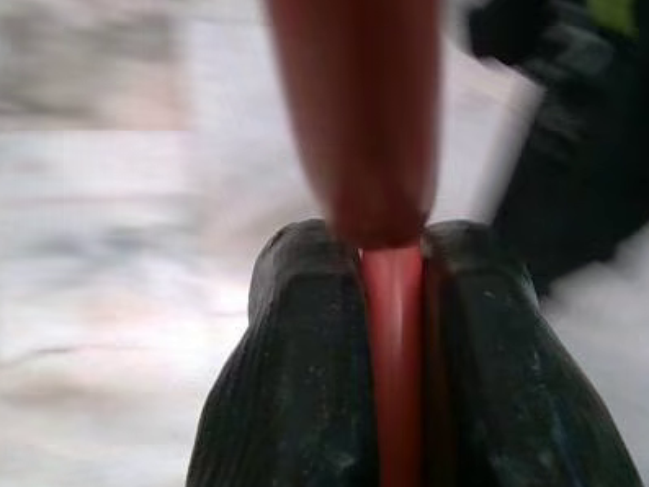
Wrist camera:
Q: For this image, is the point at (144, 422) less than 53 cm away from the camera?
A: No.
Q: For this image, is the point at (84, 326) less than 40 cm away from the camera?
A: No.
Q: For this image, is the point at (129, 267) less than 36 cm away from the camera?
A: No.
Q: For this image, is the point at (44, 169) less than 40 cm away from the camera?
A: No.
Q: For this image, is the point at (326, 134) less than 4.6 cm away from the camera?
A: No.
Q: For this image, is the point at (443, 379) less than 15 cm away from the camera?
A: Yes.
